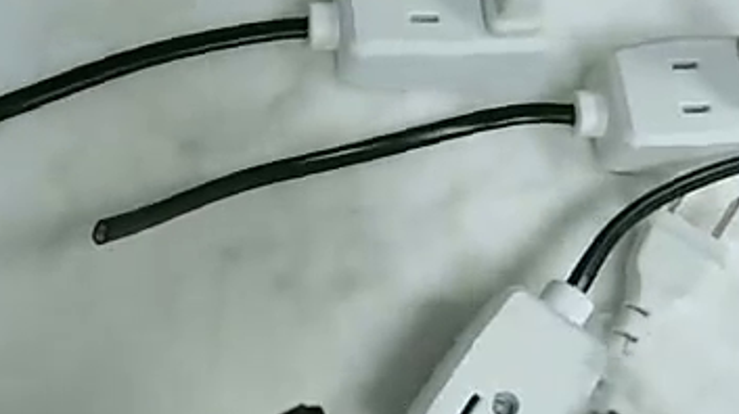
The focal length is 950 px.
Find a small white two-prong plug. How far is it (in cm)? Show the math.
Location: (677, 249)
Endpoints: (637, 237), (691, 292)
Size in the image = √((691 − 637)² + (292 − 237)²) = 77 px
Actual size ≈ 2.0 cm
Depth = focal length × actual size / size in the image = 950 × 2.0 / 77 = 24.7 cm
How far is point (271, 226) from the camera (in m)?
0.226
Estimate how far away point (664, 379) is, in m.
0.230
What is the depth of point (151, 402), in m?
0.208
